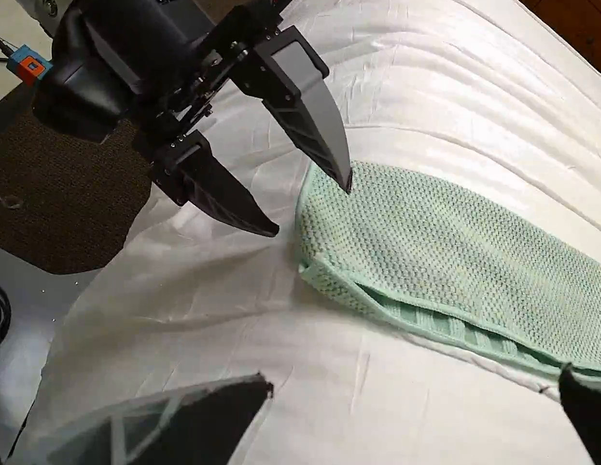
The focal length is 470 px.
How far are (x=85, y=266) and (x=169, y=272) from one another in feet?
2.222

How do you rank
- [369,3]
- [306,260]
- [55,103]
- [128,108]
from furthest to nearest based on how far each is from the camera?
[369,3], [306,260], [128,108], [55,103]

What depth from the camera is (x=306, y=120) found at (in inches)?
9.71

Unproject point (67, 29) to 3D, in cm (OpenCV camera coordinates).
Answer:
(-11.9, -10.2, 24.3)

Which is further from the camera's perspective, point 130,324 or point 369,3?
point 369,3

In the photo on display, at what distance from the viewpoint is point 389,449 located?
0.702 ft

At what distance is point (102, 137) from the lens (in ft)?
0.819

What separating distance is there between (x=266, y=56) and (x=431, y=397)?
0.192 m

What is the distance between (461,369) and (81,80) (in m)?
0.246

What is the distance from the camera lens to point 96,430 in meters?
0.083

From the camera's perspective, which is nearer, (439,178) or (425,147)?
(439,178)

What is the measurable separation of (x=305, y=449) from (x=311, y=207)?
0.155 m

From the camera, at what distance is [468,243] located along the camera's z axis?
32.0cm

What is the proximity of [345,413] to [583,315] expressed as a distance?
0.721 ft

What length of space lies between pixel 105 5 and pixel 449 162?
10.79 inches

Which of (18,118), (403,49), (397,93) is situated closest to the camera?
(397,93)

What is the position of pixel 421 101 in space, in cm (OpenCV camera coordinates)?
(11.1, -12.8, 44.0)

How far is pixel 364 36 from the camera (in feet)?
1.803

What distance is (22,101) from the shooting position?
1147 mm

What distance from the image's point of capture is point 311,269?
0.280 metres

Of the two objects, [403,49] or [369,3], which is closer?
[403,49]

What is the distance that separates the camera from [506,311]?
290 mm

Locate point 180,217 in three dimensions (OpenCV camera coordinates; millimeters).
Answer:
(-120, -16, 487)
